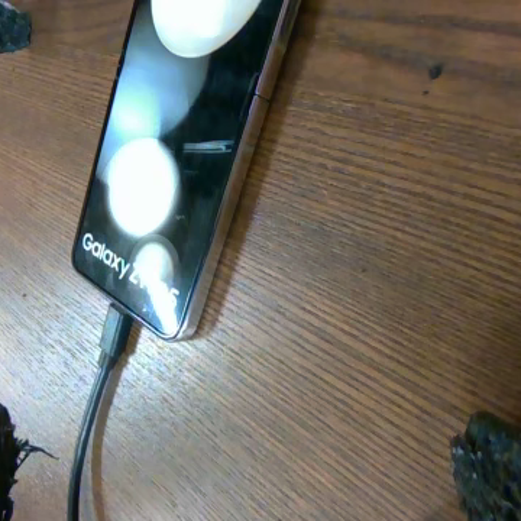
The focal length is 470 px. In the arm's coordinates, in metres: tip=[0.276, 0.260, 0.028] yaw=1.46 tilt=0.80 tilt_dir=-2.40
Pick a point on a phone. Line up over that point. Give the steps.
Phone: pixel (203, 52)
Going straight down, the gripper lands at: (334, 396)
Offset right in the picture ≈ -0.040 m
Offset up in the picture ≈ 0.106 m
Picture right, in the arm's axes = (cos(yaw), sin(yaw)) = (cos(1.46), sin(1.46)) = (0.111, 0.994)
Picture up, in the arm's axes = (-sin(yaw), cos(yaw)) = (-0.994, 0.111)
Move = offset right × picture right + offset up × picture up = -0.040 × (0.111, 0.994) + 0.106 × (-0.994, 0.111) = (-0.110, -0.028) m
Target = tip + move = (0.276, 0.260) + (-0.110, -0.028) = (0.166, 0.232) m
Length of the move = √((-0.110)² + (-0.028)²) = 0.114 m
Lined up to begin with (within 0.02 m)? 0.114 ≥ 0.02, so no
